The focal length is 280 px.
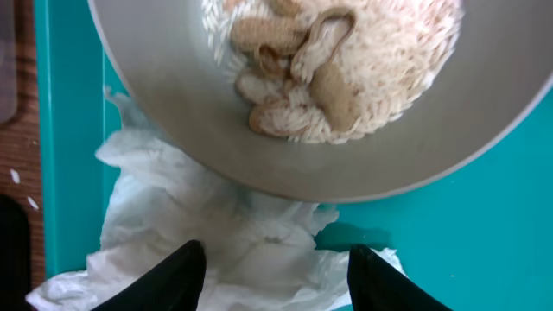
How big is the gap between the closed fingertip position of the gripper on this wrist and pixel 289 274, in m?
0.011

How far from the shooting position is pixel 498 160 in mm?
119

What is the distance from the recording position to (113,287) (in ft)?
0.330

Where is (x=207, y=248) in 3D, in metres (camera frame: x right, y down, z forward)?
(-0.024, 0.031, 0.095)

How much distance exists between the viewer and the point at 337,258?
0.112m

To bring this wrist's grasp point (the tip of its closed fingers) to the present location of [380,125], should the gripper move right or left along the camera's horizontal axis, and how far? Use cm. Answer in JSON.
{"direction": "right", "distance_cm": 3.9}

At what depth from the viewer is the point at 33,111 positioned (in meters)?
0.123

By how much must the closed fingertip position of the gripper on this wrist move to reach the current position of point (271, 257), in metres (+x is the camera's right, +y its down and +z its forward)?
(-0.001, 0.001, 0.001)

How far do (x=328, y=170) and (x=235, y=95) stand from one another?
47mm

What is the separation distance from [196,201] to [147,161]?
23 mm

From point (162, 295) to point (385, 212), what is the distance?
0.096 meters

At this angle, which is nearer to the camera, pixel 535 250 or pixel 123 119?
pixel 123 119

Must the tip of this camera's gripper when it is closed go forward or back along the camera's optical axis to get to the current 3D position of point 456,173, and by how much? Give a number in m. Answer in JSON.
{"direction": "forward", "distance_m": 0.025}

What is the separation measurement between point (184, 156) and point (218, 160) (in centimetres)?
2.6

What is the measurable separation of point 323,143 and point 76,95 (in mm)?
101

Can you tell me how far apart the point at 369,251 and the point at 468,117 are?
0.161ft

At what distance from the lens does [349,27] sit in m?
0.098

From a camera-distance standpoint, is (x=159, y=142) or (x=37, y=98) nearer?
(x=159, y=142)

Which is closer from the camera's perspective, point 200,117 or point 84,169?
point 200,117

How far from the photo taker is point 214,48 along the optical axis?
0.346 feet

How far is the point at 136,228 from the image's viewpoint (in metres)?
0.101

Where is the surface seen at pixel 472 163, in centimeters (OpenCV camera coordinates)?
(8.4, 0.3, 12.0)

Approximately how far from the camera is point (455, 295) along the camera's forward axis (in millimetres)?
129

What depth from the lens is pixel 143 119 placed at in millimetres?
103

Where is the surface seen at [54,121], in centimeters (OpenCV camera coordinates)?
(-8.8, -1.4, 11.0)
